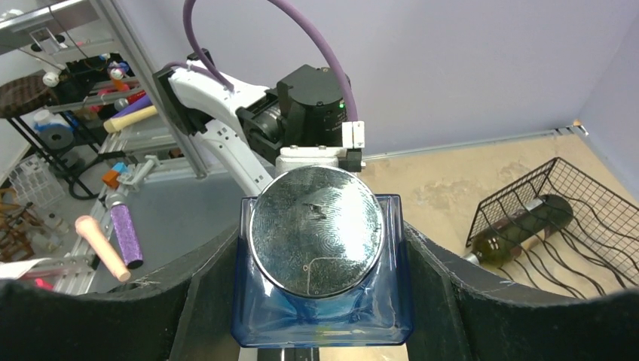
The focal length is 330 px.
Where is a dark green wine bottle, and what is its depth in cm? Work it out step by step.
Position in the image: (513, 235)
Endpoints: (508, 217), (528, 249)
Size in the image = sqrt((528 - 508)^2 + (249 - 217)^2) = 38 px
Physical size: about 6.7 cm
Depth = focal length * physical size / size in the image = 330 * 6.7 / 38 = 58.2 cm
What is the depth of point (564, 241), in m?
0.656
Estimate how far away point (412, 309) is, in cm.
10.9
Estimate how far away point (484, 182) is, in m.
0.782
